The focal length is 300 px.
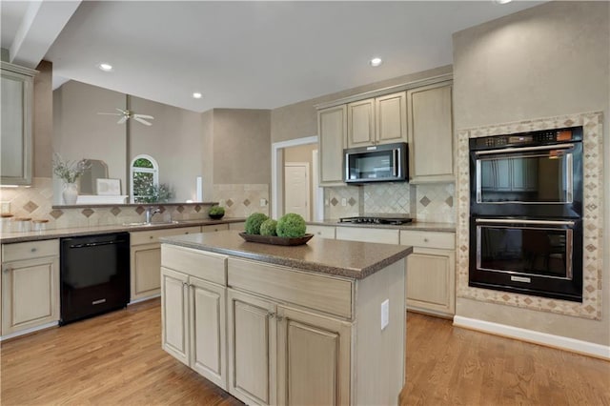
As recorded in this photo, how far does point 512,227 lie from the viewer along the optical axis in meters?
2.52

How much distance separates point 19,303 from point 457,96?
14.1ft

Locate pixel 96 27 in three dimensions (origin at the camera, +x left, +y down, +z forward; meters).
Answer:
(1.80, -1.52, 2.58)

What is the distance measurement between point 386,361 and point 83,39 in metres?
3.63

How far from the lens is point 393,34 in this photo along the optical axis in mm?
2744

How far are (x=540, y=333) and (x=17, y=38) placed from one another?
5.12m

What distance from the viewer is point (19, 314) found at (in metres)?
2.54

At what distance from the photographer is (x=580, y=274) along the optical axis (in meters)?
2.25

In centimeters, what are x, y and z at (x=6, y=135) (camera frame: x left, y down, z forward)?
(273, -61, 272)

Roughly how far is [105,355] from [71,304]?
0.92m

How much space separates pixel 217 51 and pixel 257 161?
2201mm

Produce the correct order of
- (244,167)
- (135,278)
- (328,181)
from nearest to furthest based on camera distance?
(135,278), (328,181), (244,167)

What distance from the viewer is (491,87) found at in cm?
261

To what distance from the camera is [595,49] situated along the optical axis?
86.8 inches

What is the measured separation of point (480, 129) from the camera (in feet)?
8.70

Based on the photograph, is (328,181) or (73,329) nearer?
(73,329)

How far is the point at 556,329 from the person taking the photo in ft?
7.72

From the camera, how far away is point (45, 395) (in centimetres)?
182

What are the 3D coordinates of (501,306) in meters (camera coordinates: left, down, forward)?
(-1.70, 0.89, 2.57)

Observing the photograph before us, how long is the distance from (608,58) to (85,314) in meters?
4.92

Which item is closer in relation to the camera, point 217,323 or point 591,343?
point 217,323

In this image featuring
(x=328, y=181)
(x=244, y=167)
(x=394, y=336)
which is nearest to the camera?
(x=394, y=336)
